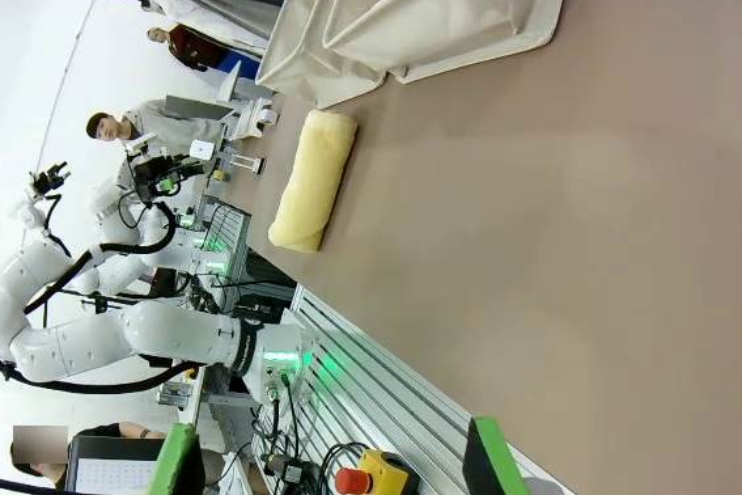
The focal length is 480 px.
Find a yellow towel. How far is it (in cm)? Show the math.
Location: (329, 132)
Opposite edges: (291, 247), (336, 113)
Size in the image = sqrt((336 - 291)^2 + (247 - 113)^2) = 141 px
Physical size ≈ 20.6 cm
Depth = focal length * physical size / size in the image = 480 * 20.6 / 141 = 70.1 cm
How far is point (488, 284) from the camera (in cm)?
38.0
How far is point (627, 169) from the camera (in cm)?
27.0
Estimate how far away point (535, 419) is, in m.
0.311
